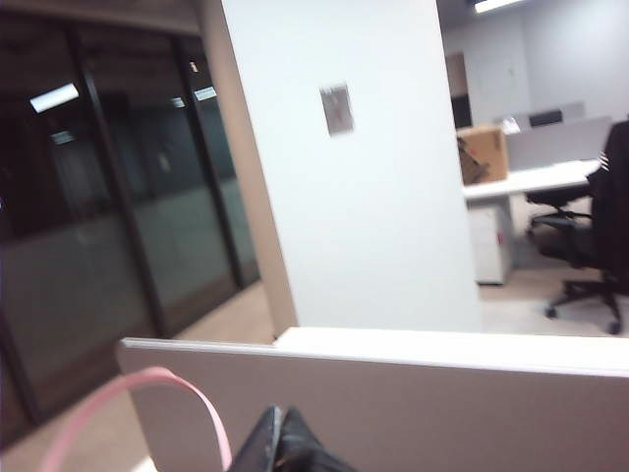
Depth of the point at [520, 109] from the viewer?
515 cm
Which one is farther, camera-wise: the point at [600, 54] or the point at [355, 52]?
The point at [600, 54]
Of the two, the point at [512, 334] and the point at [391, 238], which is closest to the camera?
The point at [391, 238]
